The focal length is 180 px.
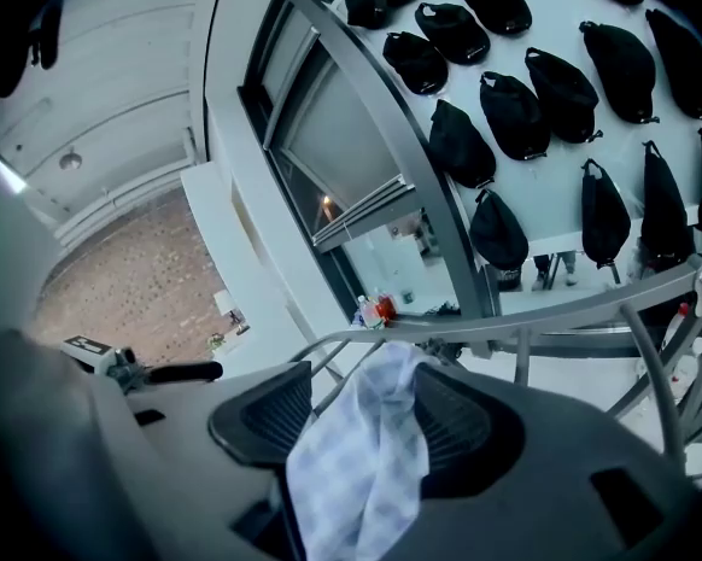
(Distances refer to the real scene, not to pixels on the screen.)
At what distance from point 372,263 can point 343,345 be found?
0.913 m

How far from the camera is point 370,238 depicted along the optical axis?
1.121 metres

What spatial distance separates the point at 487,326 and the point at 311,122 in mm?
1233

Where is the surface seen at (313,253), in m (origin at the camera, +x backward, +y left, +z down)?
(-1.238, 0.263, -0.182)

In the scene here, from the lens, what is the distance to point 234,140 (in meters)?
0.968

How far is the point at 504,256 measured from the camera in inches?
16.47

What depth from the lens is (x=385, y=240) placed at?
3.421 ft

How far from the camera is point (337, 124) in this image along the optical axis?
0.774m

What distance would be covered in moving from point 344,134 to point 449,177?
2.148 ft

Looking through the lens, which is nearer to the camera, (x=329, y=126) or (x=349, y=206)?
(x=329, y=126)

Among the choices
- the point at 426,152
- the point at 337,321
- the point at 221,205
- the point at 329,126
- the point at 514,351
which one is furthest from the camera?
the point at 337,321

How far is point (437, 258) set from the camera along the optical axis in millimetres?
841

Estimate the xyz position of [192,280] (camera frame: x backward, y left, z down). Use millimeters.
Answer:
(-1659, 1731, 12)

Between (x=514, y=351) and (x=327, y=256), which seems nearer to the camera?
(x=514, y=351)

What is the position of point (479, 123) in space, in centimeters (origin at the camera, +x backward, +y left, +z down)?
(-33.6, -35.0, -43.5)

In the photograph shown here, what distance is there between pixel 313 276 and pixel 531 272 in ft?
3.865

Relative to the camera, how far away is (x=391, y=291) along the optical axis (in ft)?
4.069

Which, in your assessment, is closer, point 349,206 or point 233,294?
point 233,294

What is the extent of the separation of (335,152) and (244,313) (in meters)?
1.082

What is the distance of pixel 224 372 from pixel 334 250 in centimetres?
106.6

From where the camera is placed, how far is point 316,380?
121.2 cm

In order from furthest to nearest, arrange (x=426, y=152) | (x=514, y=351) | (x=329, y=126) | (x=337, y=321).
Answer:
1. (x=337, y=321)
2. (x=329, y=126)
3. (x=514, y=351)
4. (x=426, y=152)

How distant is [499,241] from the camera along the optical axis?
16.18 inches
